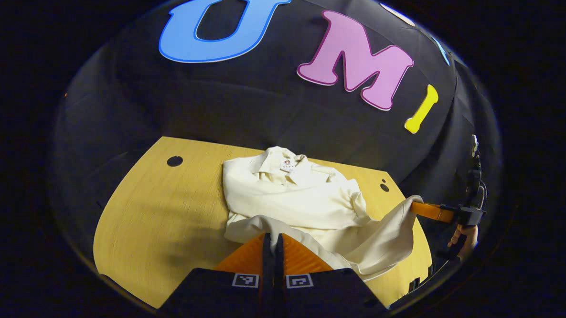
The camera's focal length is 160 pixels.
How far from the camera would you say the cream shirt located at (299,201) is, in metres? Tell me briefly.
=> Looking through the camera, the cream shirt located at (299,201) is about 0.346 m away.
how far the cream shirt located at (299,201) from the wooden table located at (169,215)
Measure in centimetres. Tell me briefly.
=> The cream shirt located at (299,201) and the wooden table located at (169,215) are 32.0 cm apart.
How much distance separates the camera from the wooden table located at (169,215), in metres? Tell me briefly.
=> The depth of the wooden table located at (169,215) is 0.266 m.
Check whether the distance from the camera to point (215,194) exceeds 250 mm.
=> Yes
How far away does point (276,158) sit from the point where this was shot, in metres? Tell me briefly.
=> From the lens, point (276,158) is about 0.538 m away.
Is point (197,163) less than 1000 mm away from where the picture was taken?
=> Yes
